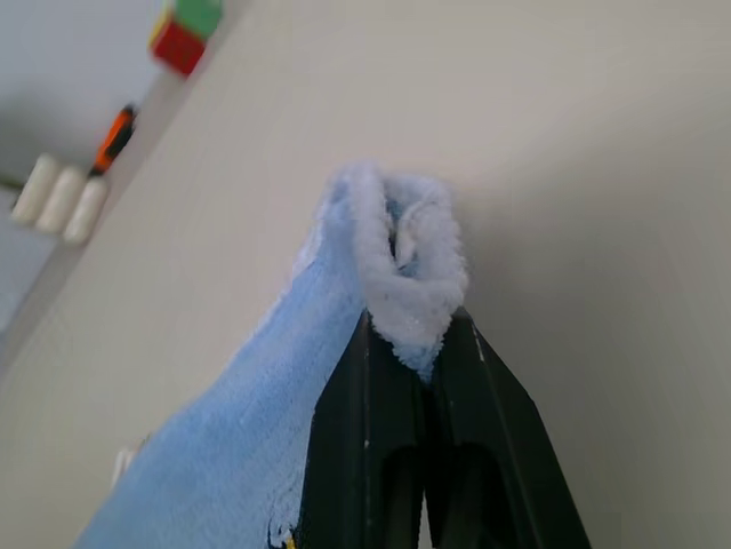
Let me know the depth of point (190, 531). roughly 13.3 cm
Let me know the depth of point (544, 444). roughly 6.1 cm
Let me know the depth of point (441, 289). roughly 7.2 cm
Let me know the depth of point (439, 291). roughly 7.2 cm
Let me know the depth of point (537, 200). roughly 11.2 cm
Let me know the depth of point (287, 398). roughly 11.9 cm
